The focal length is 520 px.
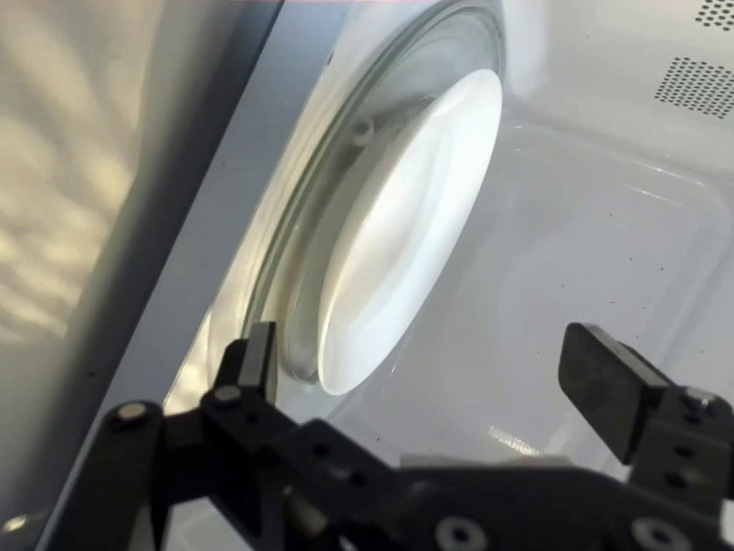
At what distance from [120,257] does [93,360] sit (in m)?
0.047

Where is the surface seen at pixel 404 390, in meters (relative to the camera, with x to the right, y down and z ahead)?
(0.030, 0.094, 0.435)

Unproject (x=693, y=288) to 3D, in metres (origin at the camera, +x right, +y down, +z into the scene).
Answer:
(0.219, 0.009, 0.379)

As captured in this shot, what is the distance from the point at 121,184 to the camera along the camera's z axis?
0.587 feet

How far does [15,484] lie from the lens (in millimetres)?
197

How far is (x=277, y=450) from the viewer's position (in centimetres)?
9.0

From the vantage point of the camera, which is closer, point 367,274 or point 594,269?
point 367,274

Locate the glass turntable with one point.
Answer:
(462, 47)

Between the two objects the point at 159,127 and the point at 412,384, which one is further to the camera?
the point at 412,384

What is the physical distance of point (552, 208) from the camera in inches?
16.45

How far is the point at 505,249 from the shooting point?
42.9 cm

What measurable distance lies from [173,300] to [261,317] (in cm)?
3.9

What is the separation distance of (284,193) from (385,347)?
6.75 inches

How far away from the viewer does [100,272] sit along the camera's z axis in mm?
187

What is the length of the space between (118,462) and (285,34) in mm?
159

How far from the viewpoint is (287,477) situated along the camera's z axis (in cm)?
8.8

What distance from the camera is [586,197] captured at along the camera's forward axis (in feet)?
1.342

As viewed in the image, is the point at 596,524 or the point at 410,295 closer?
the point at 596,524
